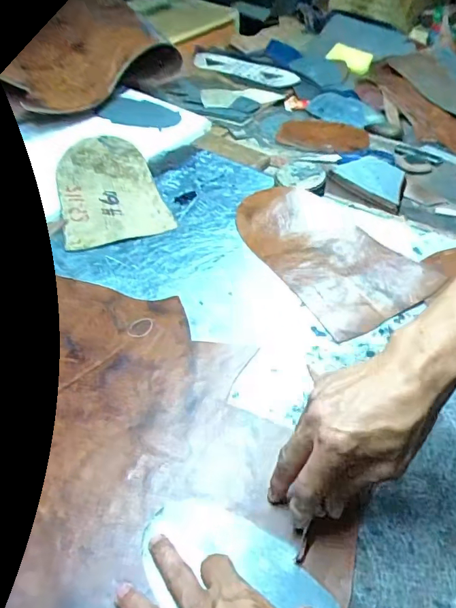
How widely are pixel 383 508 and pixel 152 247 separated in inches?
16.30

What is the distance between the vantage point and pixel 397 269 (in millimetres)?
563

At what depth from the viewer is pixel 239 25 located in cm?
121.4

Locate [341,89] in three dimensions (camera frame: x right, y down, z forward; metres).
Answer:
(0.259, -0.490, 1.049)

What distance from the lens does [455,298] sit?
12.86 inches

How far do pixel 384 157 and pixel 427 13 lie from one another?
2.158 feet

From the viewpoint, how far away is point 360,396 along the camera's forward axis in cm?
32.2

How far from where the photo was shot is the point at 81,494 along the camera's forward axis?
38.6 centimetres

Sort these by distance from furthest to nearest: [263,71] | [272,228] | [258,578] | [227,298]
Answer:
1. [263,71]
2. [272,228]
3. [227,298]
4. [258,578]

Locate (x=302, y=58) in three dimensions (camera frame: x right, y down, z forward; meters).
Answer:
(0.185, -0.608, 1.140)

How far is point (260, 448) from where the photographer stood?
1.358 ft

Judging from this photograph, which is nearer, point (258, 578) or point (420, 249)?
point (258, 578)

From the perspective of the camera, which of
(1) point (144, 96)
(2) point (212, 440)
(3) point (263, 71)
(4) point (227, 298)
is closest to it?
(2) point (212, 440)

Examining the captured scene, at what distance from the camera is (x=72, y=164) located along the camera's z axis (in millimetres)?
732

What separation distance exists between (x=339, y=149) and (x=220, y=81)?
1.267 ft

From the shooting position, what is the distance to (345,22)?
116.9cm

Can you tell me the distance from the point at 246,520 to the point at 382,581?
10.8 centimetres

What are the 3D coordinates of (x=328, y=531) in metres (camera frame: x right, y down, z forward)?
(0.079, 0.179, 0.362)

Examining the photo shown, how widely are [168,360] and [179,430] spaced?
8.4 centimetres

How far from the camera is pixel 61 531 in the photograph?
36.5cm

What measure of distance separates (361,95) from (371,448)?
3.151 feet

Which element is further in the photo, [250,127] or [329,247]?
[250,127]
